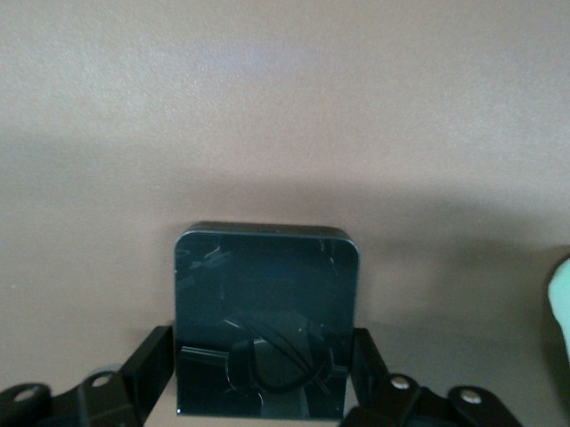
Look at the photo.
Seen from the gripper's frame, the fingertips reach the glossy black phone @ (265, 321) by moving 2 millimeters to the right, 20 millimeters up and 25 millimeters back.
